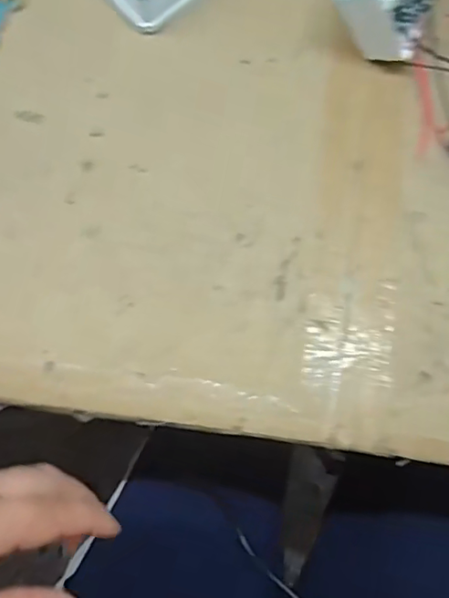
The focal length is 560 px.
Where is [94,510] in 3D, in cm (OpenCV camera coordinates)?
(-6.5, 10.6, 28.6)

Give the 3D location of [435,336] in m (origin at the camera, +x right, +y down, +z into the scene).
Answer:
(0.109, 0.020, 0.287)

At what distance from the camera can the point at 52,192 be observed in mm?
307

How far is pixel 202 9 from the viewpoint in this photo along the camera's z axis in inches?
13.19

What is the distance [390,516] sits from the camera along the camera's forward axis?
477 mm

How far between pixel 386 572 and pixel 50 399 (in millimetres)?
331

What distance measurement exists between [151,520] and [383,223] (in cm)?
30.1

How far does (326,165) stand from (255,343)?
0.360 ft

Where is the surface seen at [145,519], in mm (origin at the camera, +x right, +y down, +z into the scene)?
(-63, 176, 454)

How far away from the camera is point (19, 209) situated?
304 mm

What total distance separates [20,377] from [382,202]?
0.697 feet

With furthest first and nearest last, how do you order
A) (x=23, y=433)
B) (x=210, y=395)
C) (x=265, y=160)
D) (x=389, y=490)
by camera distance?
(x=23, y=433)
(x=389, y=490)
(x=265, y=160)
(x=210, y=395)

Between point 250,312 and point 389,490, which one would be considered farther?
point 389,490

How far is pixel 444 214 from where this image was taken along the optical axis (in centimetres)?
30.3

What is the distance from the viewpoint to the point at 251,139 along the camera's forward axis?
311mm

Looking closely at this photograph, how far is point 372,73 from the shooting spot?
32.2cm

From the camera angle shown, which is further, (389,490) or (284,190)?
(389,490)

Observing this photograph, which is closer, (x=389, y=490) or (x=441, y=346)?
(x=441, y=346)

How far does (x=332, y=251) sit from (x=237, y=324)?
2.58 inches

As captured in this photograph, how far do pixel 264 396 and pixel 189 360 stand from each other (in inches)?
1.64

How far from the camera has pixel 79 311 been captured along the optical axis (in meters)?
0.29

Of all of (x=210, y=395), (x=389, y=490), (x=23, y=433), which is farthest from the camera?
(x=23, y=433)

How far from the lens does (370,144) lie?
1.032 ft
